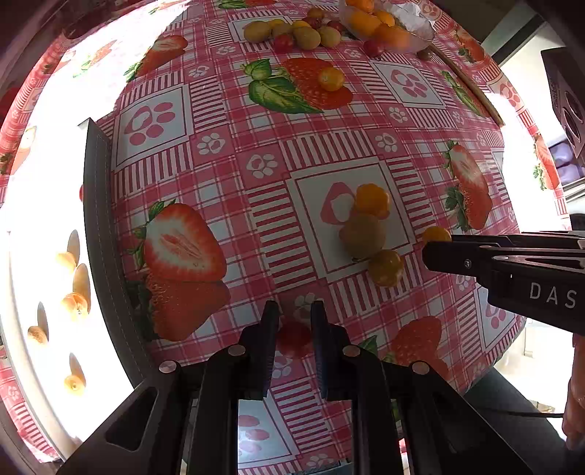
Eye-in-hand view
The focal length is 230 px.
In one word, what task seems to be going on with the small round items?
Sorting
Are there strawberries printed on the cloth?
Yes, the cloth has strawberries printed on it.
How much is the distance from the spot seen at [227, 154] to the red tomato seen at [293, 338]? Answer in centimetres. Roughly is fine.
12
I need to know which is nearer the camera, the spot seen at [227, 154] or the spot at [431, 130].
spot seen at [227, 154]
What's the depth to the red tomato seen at [293, 338]? Answer in centimetres. Roughly is fine.
13
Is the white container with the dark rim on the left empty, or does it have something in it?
It has a few small yellow-orange round items in it.
